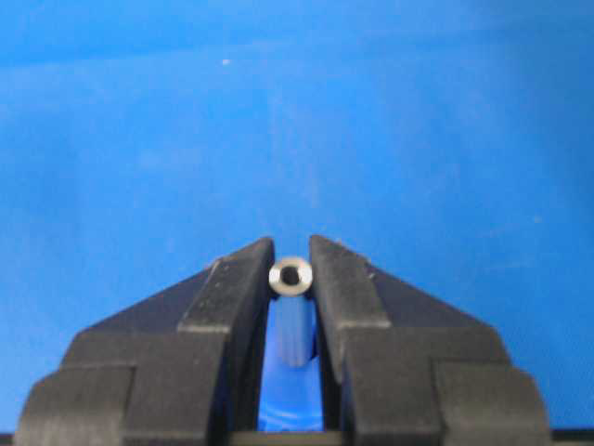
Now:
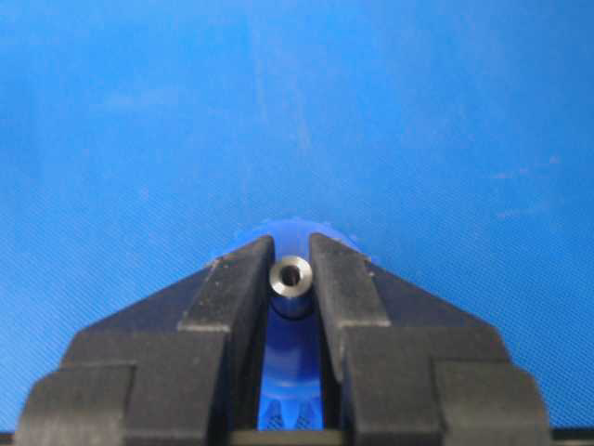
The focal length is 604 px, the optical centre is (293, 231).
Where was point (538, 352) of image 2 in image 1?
hidden
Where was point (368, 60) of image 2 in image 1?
[372, 126]
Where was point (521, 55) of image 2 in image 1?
[510, 122]
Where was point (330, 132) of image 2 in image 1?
[337, 191]
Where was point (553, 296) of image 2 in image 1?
[534, 345]
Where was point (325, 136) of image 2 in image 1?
[332, 195]
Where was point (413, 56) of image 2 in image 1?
[412, 122]
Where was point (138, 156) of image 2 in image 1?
[166, 211]
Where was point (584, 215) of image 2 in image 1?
[563, 271]
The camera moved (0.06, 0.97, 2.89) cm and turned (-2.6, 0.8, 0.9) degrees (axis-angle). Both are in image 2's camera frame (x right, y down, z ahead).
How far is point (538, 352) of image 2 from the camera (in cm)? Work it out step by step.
Same point in image 1: hidden, so can't triangulate
Depth ≈ 20.2 cm
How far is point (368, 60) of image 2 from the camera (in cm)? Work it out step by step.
Same point in image 1: (372, 126)
Lens distortion: small
Corrected for the turn = (372, 126) rotated by (2.6, -0.8, -0.9) degrees = (362, 97)
Parallax in y = 97 - 60 = 37 px
Pixels from centre = 97 - 231 = -134 px
Depth = (focal length * move down - pixels from centre * move ahead) / parallax = (604 * 0.97 - (-134) * 2.89) / 37 = (585.88 - (-387.26)) / 37 = 973.14 / 37 = 26.3 cm
